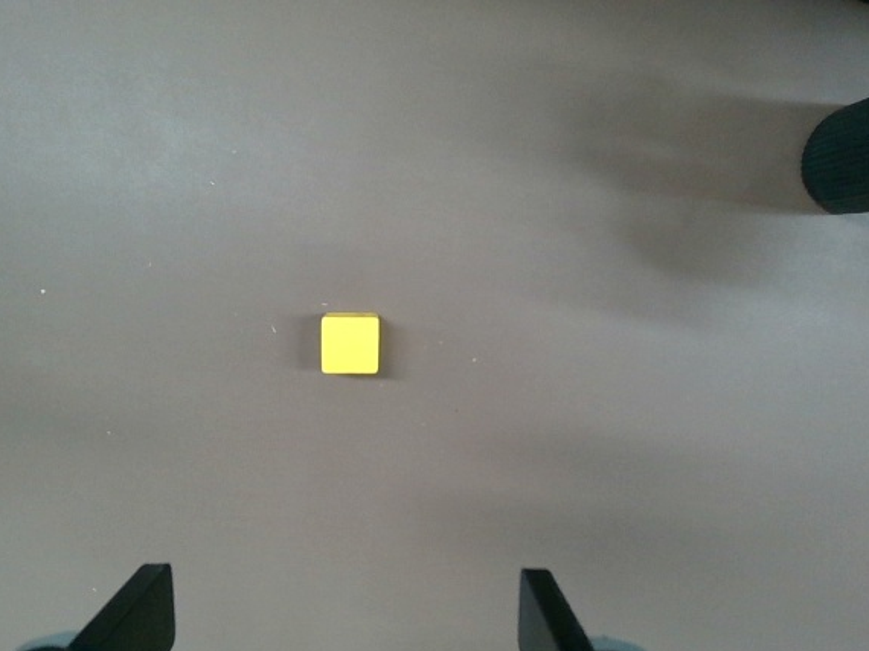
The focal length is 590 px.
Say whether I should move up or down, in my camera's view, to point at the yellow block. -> Up
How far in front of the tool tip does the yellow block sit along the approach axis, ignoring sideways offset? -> 14.1 inches
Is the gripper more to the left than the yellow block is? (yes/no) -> No
